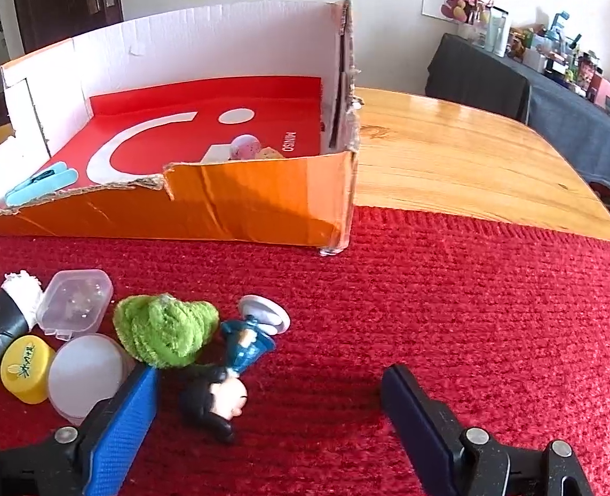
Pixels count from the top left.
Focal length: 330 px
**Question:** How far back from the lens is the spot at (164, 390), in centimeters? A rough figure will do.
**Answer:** about 11 cm

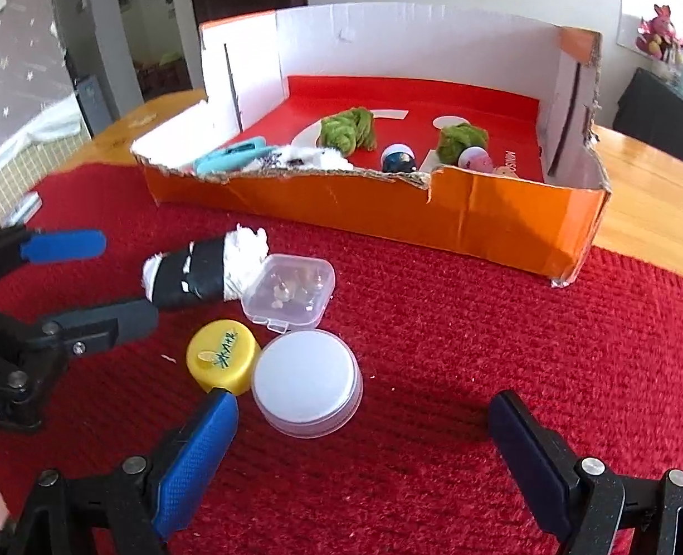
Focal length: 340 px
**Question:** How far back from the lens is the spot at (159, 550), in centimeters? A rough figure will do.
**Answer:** about 4 cm

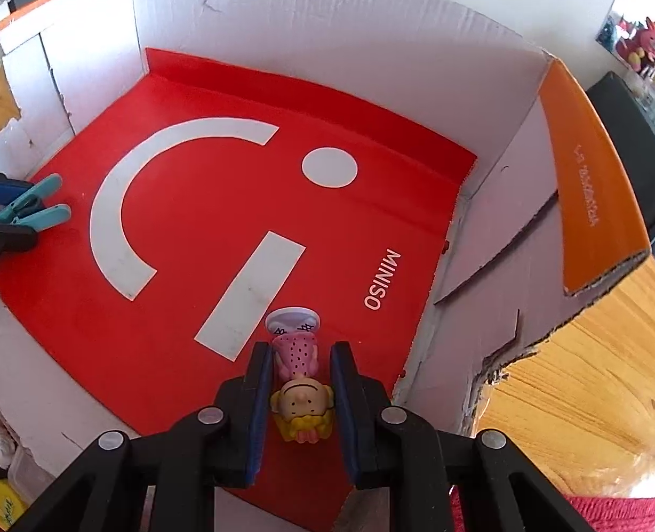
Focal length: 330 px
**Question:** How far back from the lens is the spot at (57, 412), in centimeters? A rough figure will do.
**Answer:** about 10 cm

